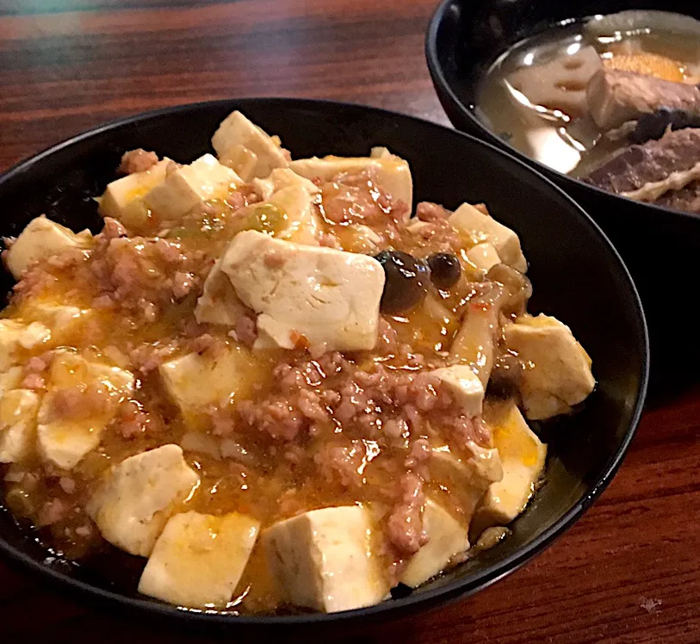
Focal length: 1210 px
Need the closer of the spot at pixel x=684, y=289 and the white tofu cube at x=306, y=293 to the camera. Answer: The white tofu cube at x=306, y=293.
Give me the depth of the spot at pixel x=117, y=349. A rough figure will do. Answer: 29 centimeters.
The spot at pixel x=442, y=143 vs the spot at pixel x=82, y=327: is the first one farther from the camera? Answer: Yep.
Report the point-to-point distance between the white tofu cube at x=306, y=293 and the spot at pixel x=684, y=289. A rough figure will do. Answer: 13 centimeters.
